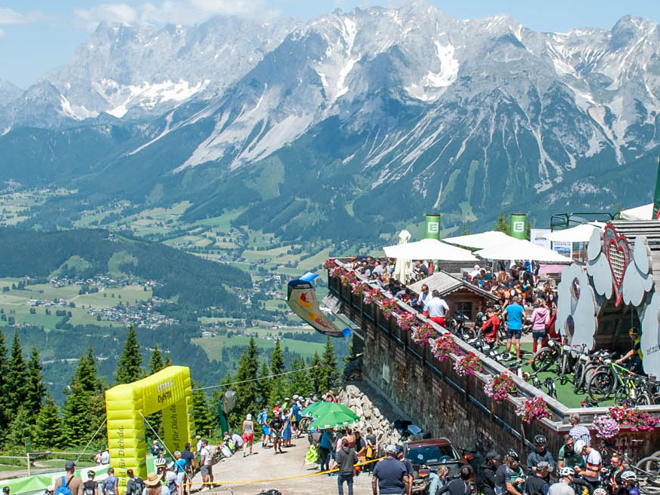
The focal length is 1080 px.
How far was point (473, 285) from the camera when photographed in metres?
33.4

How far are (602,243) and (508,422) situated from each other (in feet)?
16.0

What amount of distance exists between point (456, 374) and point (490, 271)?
12137 millimetres

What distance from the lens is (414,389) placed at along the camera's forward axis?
32.1 m

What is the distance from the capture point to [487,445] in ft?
78.0

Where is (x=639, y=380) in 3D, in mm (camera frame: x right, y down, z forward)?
(6361, 2716, 21939)

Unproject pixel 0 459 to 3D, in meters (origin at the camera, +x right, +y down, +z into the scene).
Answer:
(-13.68, 8.83, 45.71)

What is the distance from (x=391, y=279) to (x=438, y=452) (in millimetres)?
15207

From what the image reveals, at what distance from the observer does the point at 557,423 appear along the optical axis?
19317mm

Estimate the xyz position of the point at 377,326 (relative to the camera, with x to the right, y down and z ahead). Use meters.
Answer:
(1.65, 2.69, 36.85)

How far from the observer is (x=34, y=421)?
77104mm

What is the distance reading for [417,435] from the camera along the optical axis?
31.3 meters

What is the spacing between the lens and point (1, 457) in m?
45.1

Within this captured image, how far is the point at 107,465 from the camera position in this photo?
35648 millimetres

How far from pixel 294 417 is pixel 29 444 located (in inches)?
1541

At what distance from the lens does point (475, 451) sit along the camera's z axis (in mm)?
22570
